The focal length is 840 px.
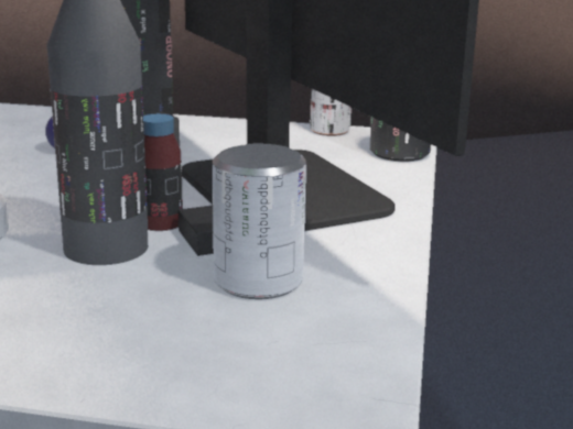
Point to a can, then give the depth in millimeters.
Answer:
(258, 220), 644 millimeters

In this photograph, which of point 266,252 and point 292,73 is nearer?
point 266,252

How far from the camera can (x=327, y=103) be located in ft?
3.570

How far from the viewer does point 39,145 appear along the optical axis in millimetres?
1047

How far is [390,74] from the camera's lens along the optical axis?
0.671 m

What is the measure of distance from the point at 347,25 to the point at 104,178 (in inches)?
9.64

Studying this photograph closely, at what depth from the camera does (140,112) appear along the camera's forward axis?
27.90 inches

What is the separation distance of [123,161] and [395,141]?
0.399 m

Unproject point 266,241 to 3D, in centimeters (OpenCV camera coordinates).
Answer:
(-1.6, 2.1, 65.2)

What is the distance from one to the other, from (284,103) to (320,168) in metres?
0.131

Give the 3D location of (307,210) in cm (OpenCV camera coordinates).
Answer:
(2.1, -0.4, 83.0)

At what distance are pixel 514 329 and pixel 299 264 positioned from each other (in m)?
1.832

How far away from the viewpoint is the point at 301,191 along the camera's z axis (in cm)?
65.9

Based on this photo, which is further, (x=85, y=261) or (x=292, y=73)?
(x=292, y=73)

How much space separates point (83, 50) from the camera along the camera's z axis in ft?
2.158

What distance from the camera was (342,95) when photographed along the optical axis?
74.7cm

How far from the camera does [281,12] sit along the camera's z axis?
805 mm

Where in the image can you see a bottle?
(162, 173)
